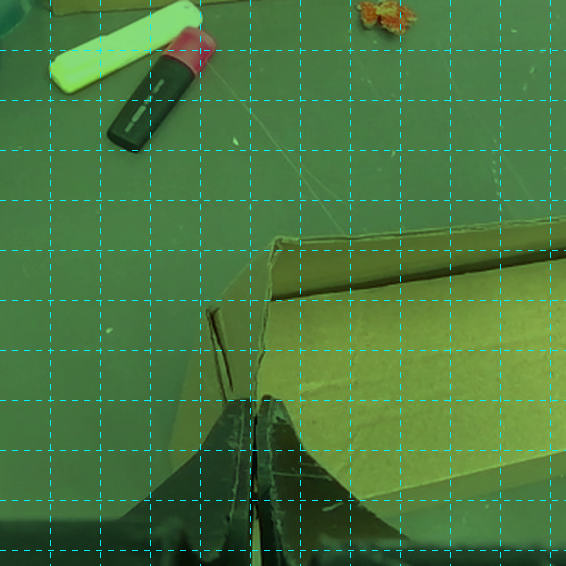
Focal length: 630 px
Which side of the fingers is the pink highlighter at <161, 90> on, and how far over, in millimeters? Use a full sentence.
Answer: The sideways correction needed to align the end effector with the pink highlighter at <161, 90> is 64 mm left.
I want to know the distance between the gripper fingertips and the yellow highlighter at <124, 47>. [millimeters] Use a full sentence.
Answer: The gap between the jaw tips and the yellow highlighter at <124, 47> is about 356 mm.
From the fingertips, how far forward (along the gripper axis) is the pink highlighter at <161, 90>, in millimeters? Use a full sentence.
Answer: The approach-axis offset between the TCP and the pink highlighter at <161, 90> is 305 mm.
